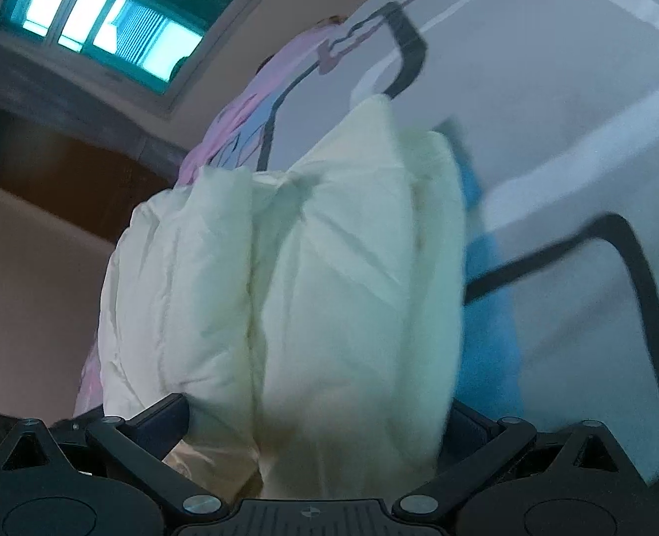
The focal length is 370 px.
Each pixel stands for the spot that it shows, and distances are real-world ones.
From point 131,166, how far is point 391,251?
2.455 metres

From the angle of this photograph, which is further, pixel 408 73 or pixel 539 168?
pixel 408 73

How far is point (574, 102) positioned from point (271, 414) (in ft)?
0.633

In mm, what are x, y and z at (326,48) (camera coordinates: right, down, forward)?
(-1, -327, 477)

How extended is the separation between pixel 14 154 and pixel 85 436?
2.916 metres

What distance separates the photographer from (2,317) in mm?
1743

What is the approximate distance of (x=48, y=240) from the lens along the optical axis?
7.380 feet

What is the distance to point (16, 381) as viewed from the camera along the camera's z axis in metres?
1.641

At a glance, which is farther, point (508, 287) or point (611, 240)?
point (508, 287)

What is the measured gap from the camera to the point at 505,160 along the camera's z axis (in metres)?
0.161

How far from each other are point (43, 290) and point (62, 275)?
0.208 metres

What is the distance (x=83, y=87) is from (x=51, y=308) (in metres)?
1.525

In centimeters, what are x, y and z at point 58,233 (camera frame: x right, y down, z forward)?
(-212.0, -34.1, 233.6)

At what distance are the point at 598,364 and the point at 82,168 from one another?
107.02 inches

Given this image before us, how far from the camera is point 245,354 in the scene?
121mm

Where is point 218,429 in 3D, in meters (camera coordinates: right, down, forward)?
(-0.037, 0.053, 0.110)

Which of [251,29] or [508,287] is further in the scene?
[251,29]

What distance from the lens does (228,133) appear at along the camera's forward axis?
80.0cm

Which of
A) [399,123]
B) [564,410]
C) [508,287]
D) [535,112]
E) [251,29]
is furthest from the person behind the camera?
[251,29]

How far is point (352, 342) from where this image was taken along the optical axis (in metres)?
0.111

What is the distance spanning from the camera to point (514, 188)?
0.495 feet

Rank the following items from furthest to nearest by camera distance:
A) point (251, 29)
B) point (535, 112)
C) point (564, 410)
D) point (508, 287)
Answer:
point (251, 29) → point (535, 112) → point (508, 287) → point (564, 410)

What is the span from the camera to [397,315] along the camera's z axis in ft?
0.363
